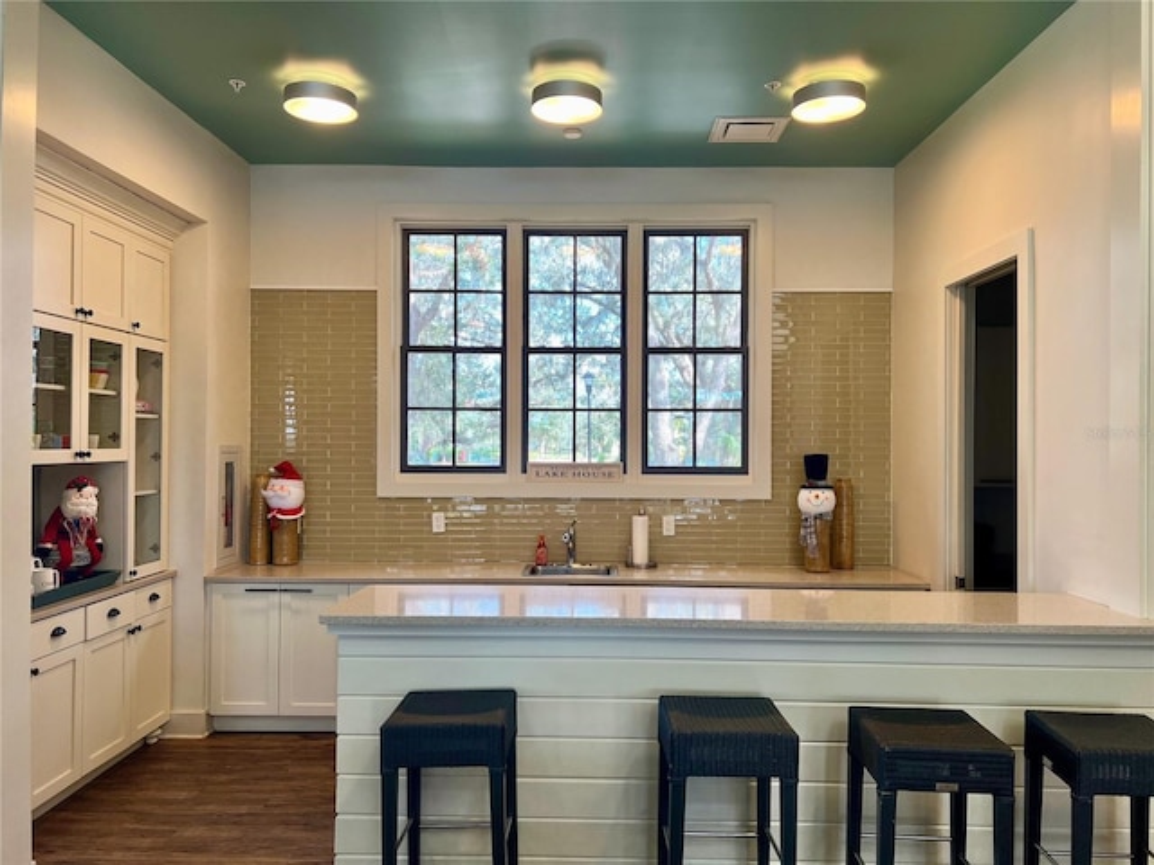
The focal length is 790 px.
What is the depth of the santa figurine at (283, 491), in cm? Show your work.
Edge pixels: (281, 460), (294, 522)
Actual span ≈ 34.0 cm
Apparent span = sqrt((294 - 281)^2 + (522 - 460)^2) = 63 px
Depth = focal length * actual span / apparent span = 790 * 34.0 / 63 = 426.3 cm
